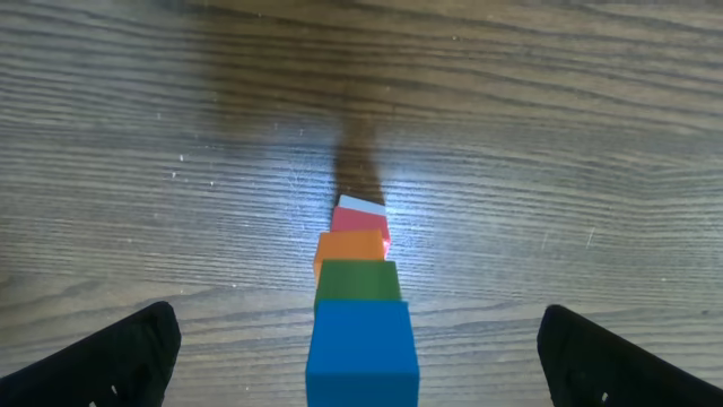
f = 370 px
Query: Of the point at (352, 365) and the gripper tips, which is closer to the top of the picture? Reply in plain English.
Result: The gripper tips are closer to the top edge than the point at (352, 365).
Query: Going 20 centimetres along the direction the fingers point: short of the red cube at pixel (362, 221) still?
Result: Nope.
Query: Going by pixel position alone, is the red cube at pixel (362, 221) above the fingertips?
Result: Yep.
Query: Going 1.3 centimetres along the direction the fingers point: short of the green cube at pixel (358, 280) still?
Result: Yep.
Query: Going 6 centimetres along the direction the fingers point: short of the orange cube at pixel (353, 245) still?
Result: Nope.
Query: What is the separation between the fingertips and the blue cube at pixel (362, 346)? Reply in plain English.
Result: The distance separating the blue cube at pixel (362, 346) from the fingertips is 0.008 metres.
